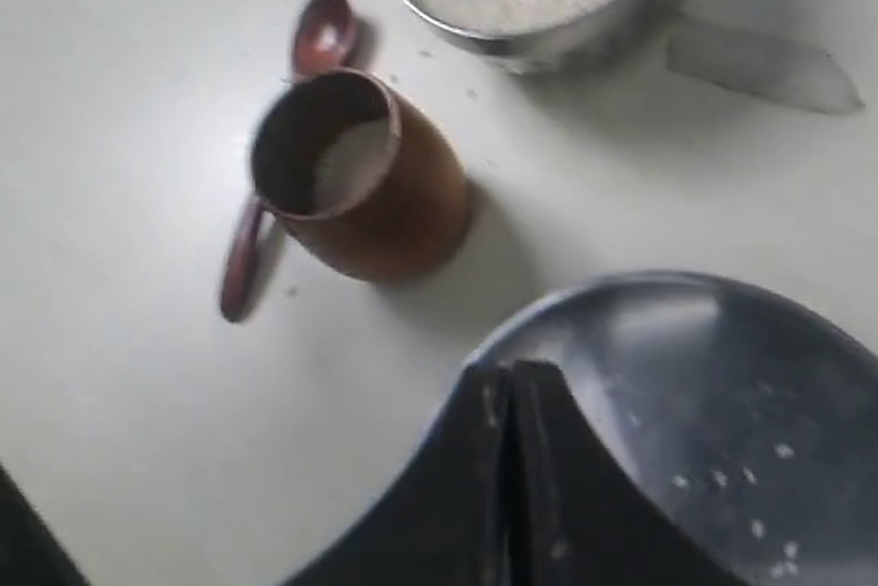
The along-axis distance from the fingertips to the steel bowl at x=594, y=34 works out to 223mm.
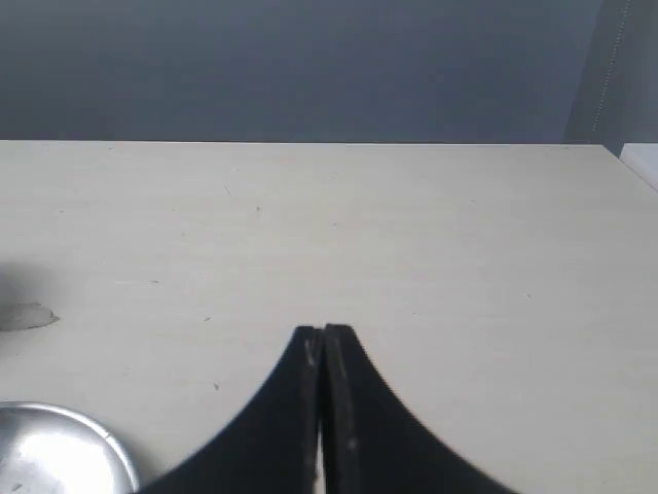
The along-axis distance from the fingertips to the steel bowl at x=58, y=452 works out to 129mm.
